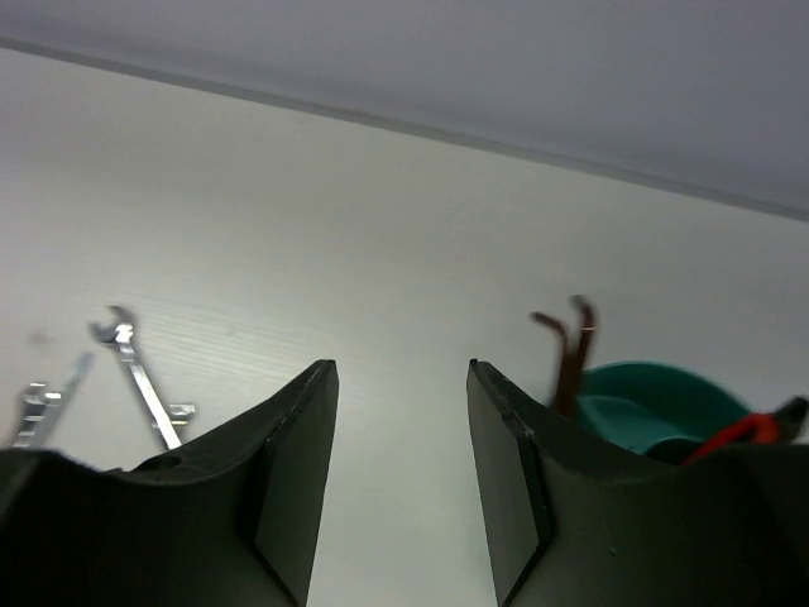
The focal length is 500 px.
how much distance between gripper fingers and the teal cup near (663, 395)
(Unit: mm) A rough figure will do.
~213 millimeters.
